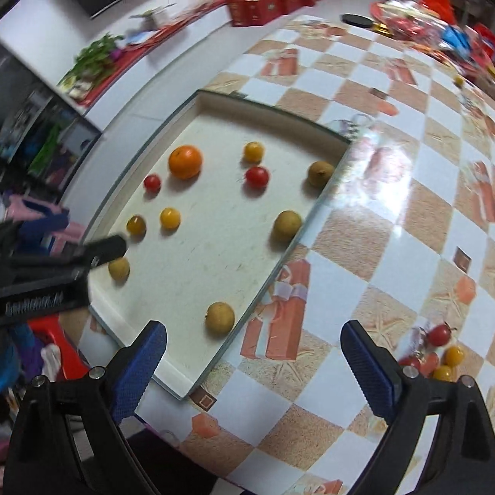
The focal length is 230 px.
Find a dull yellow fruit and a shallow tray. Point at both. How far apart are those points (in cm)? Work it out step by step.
Dull yellow fruit: pixel (219, 315), depth ≈ 19.2 cm
Shallow tray: pixel (221, 255), depth ≈ 22.3 cm
Difference across the image ≈ 5.1 cm
Depth difference = 22.3 - 19.2 = 3.1 cm
Total distance = √(difference across the image² + depth difference²) = √(5.1² + 3.1²) = 6.0 cm
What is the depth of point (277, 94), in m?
0.260
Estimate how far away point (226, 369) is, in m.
0.205
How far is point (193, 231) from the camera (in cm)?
23.2
